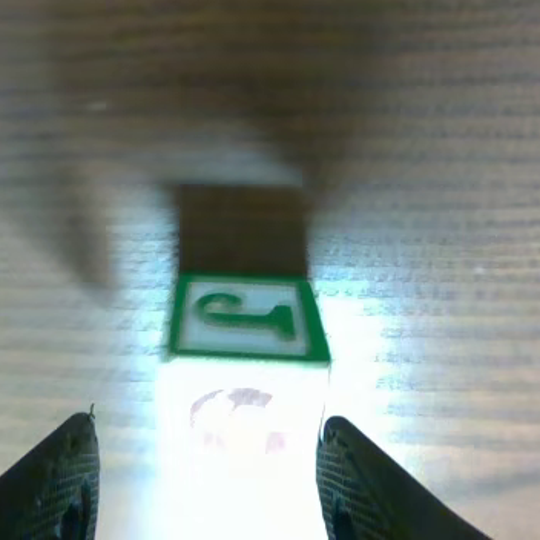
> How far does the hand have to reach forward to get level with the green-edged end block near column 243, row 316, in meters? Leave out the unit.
0.011
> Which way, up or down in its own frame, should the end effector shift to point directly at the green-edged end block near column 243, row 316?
up
